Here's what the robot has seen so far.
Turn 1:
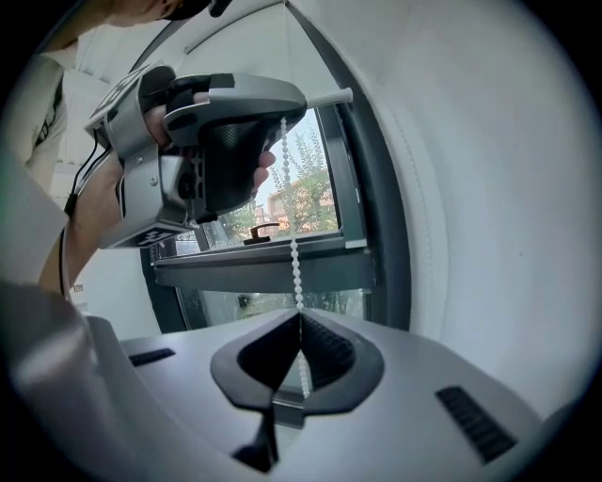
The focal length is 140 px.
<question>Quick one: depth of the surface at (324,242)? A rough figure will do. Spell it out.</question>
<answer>Nine inches</answer>
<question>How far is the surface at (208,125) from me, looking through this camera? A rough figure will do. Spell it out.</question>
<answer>Three inches</answer>
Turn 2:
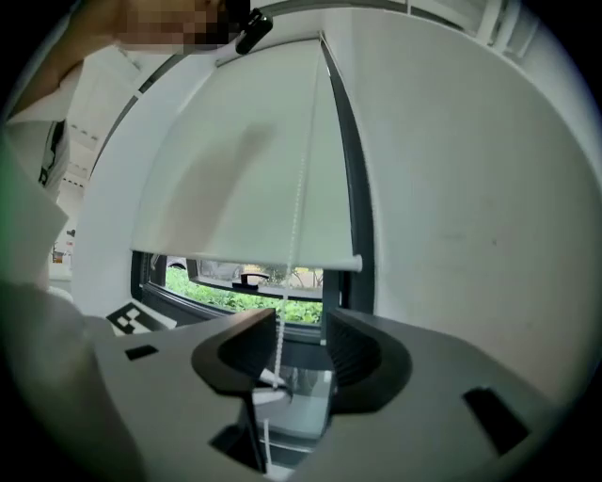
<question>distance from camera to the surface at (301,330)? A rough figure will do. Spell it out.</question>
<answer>Ten inches</answer>
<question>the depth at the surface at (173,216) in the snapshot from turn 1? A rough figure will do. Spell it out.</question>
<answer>Three inches</answer>
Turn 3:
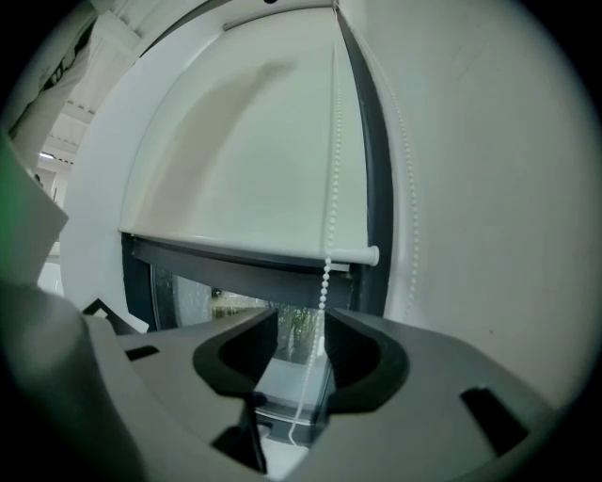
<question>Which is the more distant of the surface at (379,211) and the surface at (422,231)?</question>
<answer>The surface at (379,211)</answer>
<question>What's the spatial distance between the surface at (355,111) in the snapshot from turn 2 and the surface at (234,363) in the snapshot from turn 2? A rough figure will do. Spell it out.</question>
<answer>Seventeen inches</answer>
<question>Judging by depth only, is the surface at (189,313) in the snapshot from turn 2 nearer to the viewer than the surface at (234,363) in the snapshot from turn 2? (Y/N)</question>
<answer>N</answer>
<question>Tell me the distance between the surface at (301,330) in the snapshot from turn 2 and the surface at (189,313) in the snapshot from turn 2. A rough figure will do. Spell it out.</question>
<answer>Twelve inches</answer>
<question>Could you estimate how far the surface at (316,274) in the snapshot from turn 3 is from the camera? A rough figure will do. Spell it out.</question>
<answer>Nine inches</answer>
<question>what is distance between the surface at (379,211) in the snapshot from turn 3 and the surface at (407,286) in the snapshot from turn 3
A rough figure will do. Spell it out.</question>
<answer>Four inches</answer>
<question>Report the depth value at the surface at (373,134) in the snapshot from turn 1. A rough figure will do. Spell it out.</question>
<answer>Six inches</answer>
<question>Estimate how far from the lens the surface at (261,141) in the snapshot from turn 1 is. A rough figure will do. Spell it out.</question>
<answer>Four inches</answer>
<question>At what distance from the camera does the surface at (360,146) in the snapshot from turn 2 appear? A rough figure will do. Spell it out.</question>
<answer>Nine inches</answer>
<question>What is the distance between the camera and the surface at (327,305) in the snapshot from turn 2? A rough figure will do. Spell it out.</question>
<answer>Nine inches</answer>
